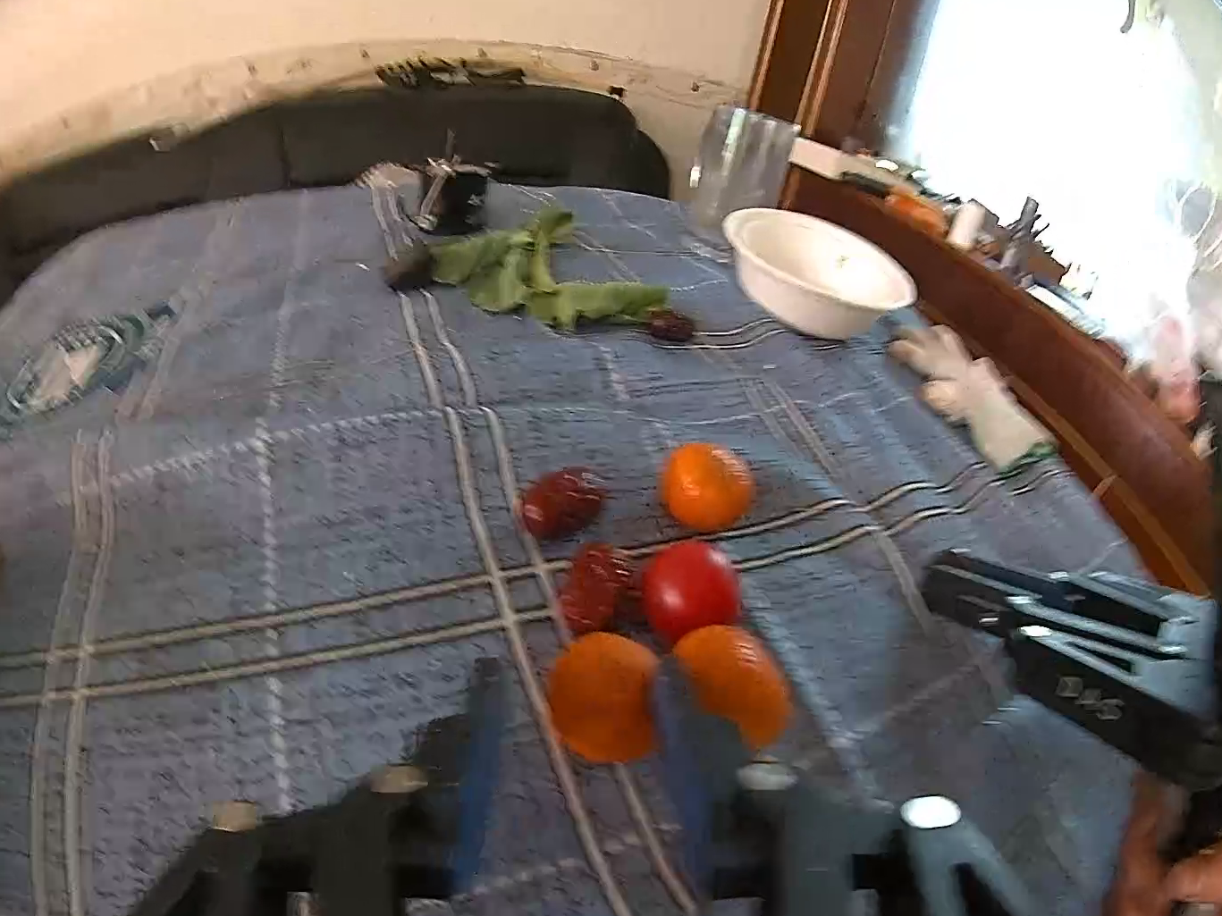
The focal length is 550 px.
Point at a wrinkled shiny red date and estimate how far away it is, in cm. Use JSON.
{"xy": [562, 503], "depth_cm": 17.8}
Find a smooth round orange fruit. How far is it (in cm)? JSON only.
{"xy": [602, 680], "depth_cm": 12.2}
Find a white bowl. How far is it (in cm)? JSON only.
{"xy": [825, 277], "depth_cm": 39.1}
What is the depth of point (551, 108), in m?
0.99
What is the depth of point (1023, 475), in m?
0.29
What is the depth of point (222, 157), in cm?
78.8
